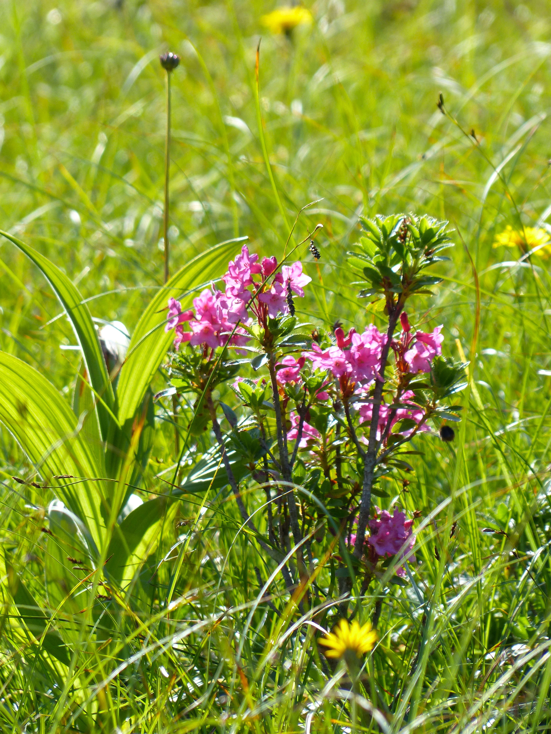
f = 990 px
the pink flower cluster seen at column 234, row 302 span (millimeters) ... 92
the yellow flower seen at column 349, row 639 span (millimeters) ... 30
grip width for the hairy stem seen at column 374, row 440 (millimeters) ... 6
range to the yellow flower seen at column 349, row 639 (millimeters) ... 506
farthest of the broad green leaf seen at column 155, row 322 and the pink flower cluster seen at column 234, row 302 ... broad green leaf
